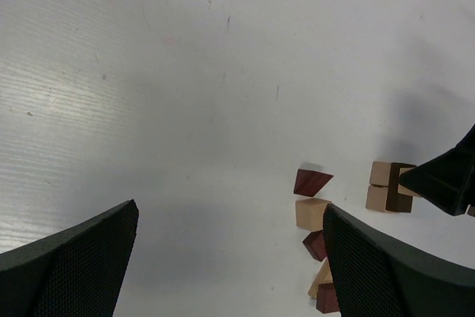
### If the tan cube @ (309,209) were pushed directly away from the centre of the photo, which way would it move in the image, left or right?
Right

### If the camera rolled a full turn around its lens axis, which side of the image would the tan cube @ (309,209) be on, right or left?
Right

